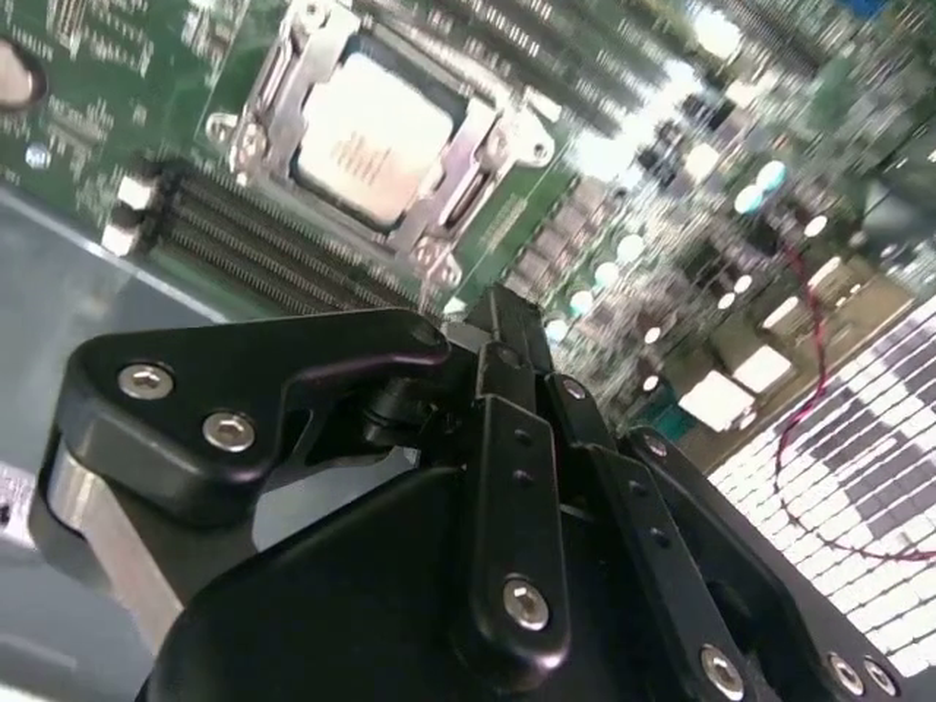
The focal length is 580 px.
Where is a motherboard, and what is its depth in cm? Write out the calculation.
Pixel: (625, 161)
Endpoints: (70, 219), (925, 219)
Size in pixels = 925 - 70 = 855 px
Physical size: about 30.5 cm
Distance from the camera = focal length * physical size / size in pixels = 580 * 30.5 / 855 = 20.7 cm
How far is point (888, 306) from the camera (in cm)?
18.5
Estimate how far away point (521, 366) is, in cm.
12.4
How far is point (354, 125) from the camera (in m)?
0.190
